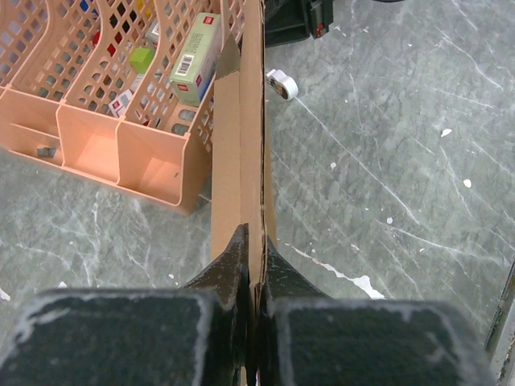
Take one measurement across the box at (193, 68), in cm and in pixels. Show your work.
True size ≈ 12.3 cm
Endpoints: (180, 100), (217, 15)
Size in the image = √((217 − 180)² + (100 − 15)²) = 93 px
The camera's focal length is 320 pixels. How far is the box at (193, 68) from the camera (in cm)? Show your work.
Distance from the camera = focal length × true size / size in the image = 320 × 12.3 / 93 = 42.3 cm
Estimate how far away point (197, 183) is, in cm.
38.3
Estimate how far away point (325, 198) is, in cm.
38.4
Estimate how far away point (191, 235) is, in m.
0.383
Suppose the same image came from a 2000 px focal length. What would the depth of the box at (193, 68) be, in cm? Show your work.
Distance from the camera = focal length × true size / size in the image = 2000 × 12.3 / 93 = 264.5 cm
